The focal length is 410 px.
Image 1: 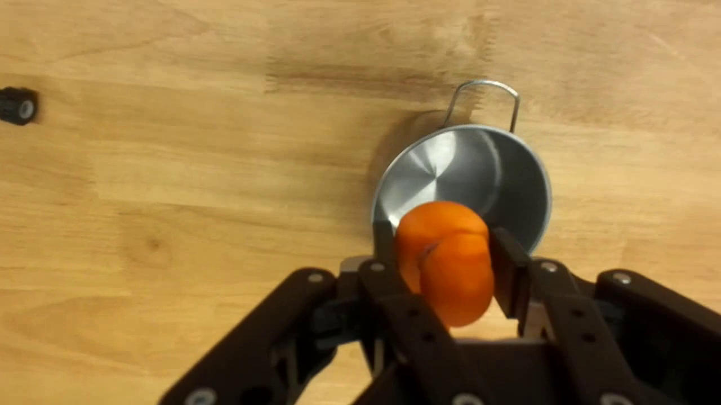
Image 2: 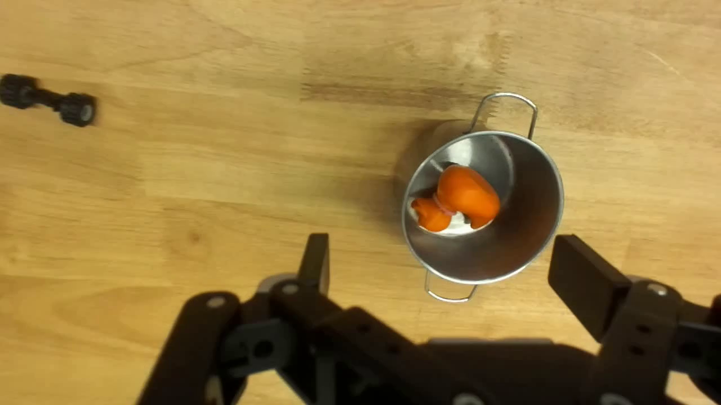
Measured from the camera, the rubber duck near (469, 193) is 27.0 centimetres away.
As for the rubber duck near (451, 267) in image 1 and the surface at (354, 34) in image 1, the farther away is the surface at (354, 34) in image 1.
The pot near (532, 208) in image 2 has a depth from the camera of 27.9 centimetres.
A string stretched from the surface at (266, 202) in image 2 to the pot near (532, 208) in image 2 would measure 18.9 centimetres.
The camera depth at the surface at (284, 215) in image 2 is 31.4 centimetres.
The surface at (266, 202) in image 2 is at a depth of 31.0 centimetres.
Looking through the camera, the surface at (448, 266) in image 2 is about 27.7 centimetres away.
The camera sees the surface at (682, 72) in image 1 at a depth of 26.0 centimetres.
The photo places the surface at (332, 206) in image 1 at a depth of 28.7 centimetres.
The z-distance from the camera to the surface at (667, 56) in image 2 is 28.0 centimetres.
